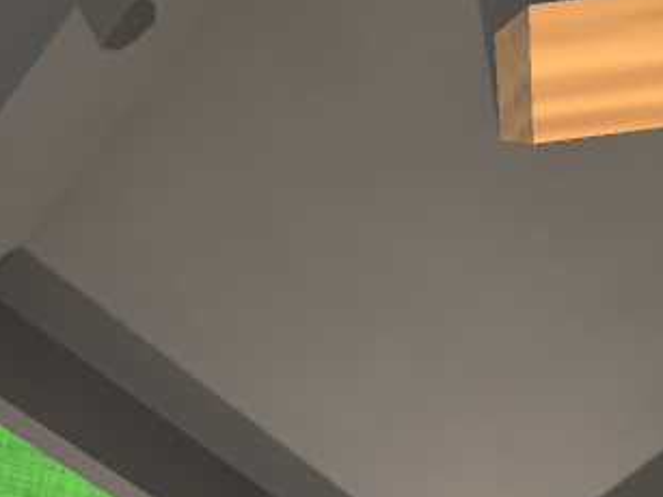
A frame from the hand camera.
the spot at (143, 184) z distance from camera - 12.6 centimetres.
range offset the spot at (156, 398) behind the spot at (236, 65) - 2.2 centimetres.
the tray at pixel (450, 290) depth - 12.4 centimetres.
camera-to-spot at (186, 327) distance - 13.4 centimetres.
the spot at (350, 316) distance from viewpoint - 12.8 centimetres.
